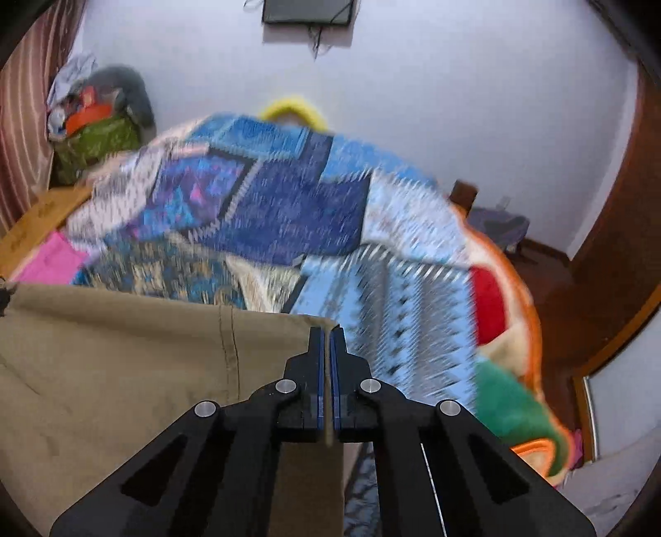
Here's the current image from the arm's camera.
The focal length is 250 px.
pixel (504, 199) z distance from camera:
47 in
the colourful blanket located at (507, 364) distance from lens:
7 in
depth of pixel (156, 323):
5 in
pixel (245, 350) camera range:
6 in
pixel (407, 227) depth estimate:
11 in
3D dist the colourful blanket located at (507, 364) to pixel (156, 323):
11 in
